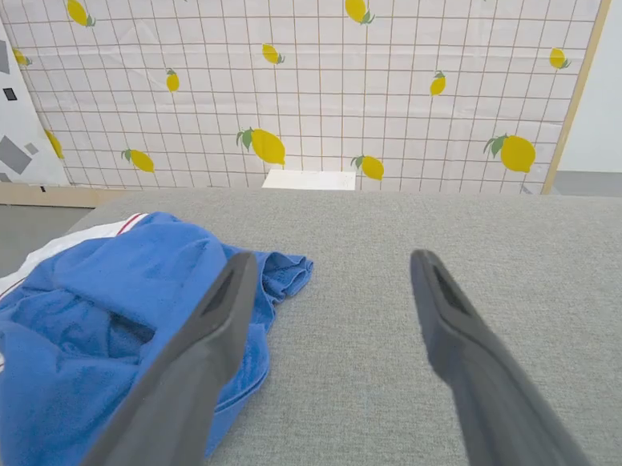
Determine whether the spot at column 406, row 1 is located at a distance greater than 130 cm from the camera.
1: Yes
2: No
2: No
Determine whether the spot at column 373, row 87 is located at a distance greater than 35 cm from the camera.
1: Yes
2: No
1: Yes
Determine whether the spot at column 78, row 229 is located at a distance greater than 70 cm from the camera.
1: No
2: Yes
1: No
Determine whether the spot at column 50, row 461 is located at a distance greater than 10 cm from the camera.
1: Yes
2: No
1: Yes
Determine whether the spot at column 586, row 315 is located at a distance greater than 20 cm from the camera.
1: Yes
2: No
1: Yes
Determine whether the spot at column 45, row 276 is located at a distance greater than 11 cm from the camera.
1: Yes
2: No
1: Yes
